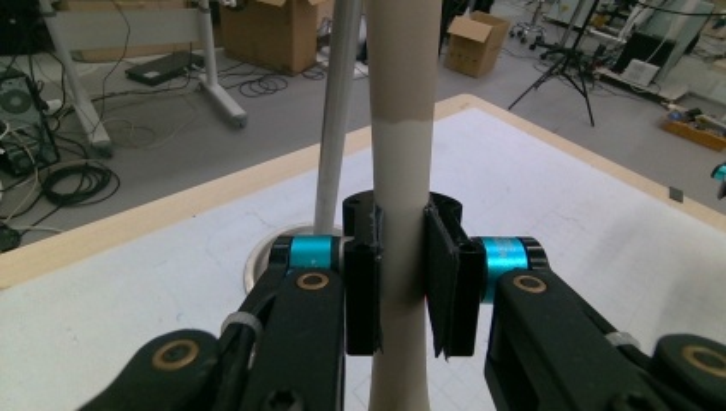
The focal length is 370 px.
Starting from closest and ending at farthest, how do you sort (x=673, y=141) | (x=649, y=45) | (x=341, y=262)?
(x=341, y=262) < (x=673, y=141) < (x=649, y=45)

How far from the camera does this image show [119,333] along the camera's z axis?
1.020 ft

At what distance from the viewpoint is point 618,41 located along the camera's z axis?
364.7 cm

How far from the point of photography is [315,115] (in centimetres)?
200.4

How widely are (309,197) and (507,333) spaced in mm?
425

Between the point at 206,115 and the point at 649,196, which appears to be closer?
the point at 649,196

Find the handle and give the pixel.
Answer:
(403,129)

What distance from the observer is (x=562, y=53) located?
11.646ft

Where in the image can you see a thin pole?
(338, 112)

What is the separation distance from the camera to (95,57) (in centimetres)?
207.1

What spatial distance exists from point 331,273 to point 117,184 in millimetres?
1589

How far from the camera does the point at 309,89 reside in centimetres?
223.1

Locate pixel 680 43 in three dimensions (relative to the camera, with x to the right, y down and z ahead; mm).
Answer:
(2672, -1363, 3110)

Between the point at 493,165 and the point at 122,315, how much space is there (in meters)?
0.54

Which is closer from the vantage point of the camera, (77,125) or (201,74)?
(77,125)

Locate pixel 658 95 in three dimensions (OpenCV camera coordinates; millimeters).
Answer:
(2462, -921, 3076)

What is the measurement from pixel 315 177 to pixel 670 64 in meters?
3.95

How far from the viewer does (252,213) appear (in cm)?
44.5

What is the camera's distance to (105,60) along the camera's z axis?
2110mm
